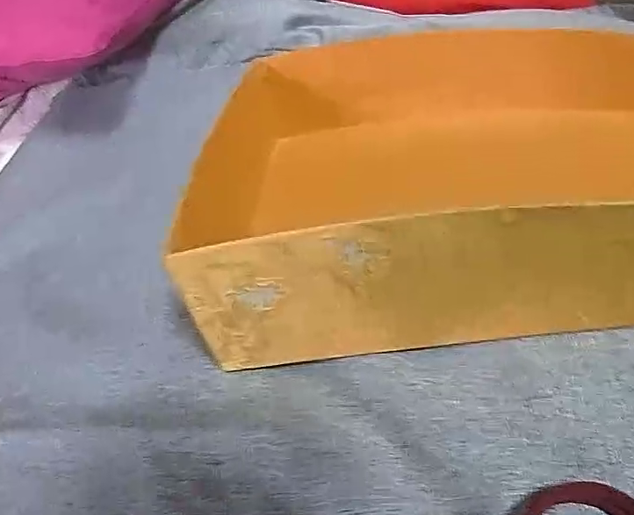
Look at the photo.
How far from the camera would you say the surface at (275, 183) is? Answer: 0.314 m
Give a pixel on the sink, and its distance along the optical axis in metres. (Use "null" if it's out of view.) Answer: null
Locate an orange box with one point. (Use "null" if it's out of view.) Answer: (572, 283)
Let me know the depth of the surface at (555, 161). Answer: 0.278 m
